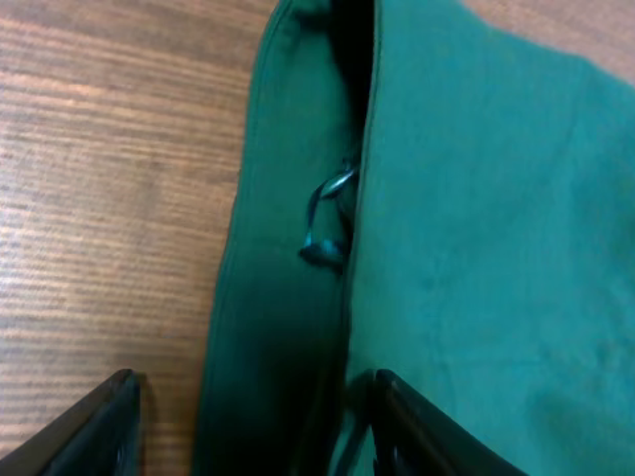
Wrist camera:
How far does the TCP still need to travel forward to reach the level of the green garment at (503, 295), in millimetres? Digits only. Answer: 53
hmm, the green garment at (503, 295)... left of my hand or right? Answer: right
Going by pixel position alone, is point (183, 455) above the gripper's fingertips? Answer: no
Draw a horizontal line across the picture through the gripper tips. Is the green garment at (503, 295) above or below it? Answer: above
